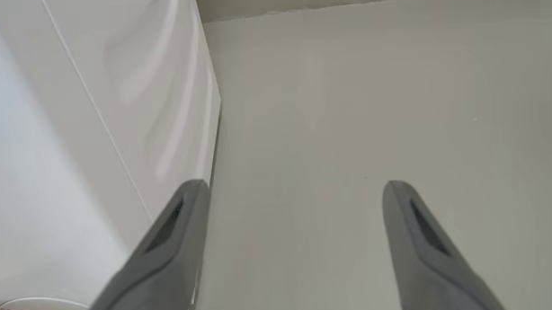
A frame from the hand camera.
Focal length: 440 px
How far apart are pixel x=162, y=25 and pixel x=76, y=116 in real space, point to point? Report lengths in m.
0.206
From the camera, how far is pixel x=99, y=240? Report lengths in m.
0.322
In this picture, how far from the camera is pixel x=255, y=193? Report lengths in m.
0.598
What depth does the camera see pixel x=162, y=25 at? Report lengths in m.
0.448
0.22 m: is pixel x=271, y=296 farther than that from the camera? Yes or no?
Yes.
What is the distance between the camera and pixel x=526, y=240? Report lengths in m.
0.492
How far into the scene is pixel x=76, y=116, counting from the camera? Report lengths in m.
0.273
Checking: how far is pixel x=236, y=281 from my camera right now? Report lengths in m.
0.512
